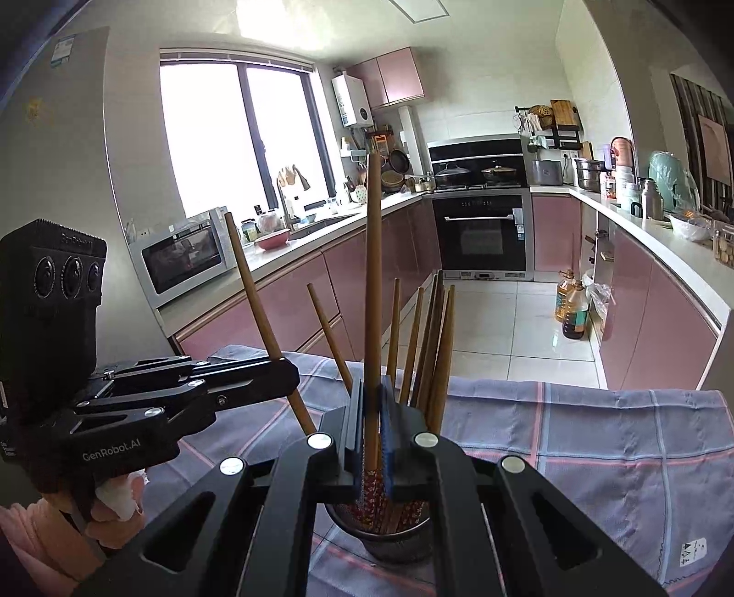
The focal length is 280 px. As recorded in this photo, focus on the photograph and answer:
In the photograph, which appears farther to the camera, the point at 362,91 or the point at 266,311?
the point at 362,91

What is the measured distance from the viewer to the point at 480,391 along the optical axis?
319 mm

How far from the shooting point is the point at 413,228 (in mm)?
2099

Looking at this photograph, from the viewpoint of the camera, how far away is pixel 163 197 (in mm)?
979

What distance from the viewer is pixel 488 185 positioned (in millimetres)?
1976

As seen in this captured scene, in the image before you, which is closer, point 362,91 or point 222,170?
point 222,170

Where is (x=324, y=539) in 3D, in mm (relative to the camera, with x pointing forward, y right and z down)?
(206, -43, 212)

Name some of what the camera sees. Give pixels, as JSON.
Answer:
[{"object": "mesh cup", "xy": [389, 541]}]

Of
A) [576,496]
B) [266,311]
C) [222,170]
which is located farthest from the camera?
[222,170]

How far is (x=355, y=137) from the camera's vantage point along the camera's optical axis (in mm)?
2229

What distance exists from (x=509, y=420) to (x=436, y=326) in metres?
0.181

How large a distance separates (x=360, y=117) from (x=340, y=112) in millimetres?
192

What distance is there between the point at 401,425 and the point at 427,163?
9.660 feet

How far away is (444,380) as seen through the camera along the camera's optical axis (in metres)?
0.175

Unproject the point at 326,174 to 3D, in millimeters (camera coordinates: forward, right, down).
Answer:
(2226, -370, -1256)

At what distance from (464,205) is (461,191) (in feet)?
0.404

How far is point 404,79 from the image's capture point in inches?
74.48

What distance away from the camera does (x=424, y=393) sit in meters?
0.180
